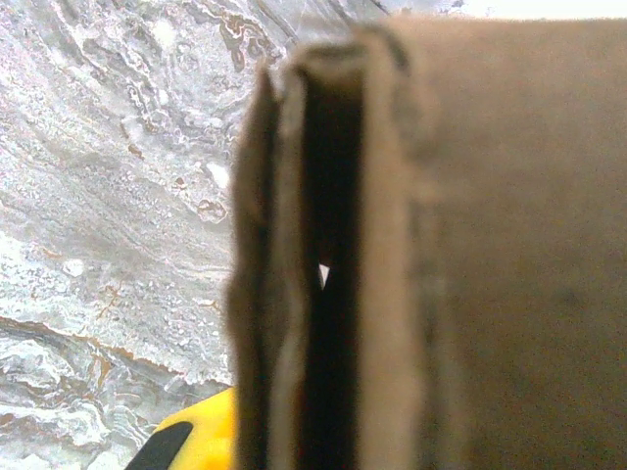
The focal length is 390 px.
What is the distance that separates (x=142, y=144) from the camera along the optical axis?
0.255 metres

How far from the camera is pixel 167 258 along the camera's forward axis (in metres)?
0.258

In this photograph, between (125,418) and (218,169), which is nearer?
(125,418)

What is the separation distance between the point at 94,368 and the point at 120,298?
43 mm

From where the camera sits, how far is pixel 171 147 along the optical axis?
0.267m

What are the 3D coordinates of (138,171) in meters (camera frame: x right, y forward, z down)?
(-0.118, 0.252, -0.042)

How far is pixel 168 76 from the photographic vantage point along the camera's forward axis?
0.884 feet

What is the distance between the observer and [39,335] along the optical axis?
0.212m

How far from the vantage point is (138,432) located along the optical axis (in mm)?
237

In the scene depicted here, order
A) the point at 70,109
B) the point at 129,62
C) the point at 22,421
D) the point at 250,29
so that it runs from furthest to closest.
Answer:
the point at 250,29
the point at 129,62
the point at 70,109
the point at 22,421

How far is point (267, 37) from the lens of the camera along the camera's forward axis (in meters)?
0.324

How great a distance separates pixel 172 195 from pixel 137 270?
56 millimetres

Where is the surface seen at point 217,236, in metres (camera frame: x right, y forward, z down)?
(-0.073, 0.281, 0.001)

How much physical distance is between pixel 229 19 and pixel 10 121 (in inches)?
6.87

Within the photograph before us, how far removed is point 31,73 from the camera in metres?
0.221

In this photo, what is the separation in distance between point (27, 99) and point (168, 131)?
7.9 centimetres

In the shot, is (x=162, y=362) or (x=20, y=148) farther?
(x=162, y=362)
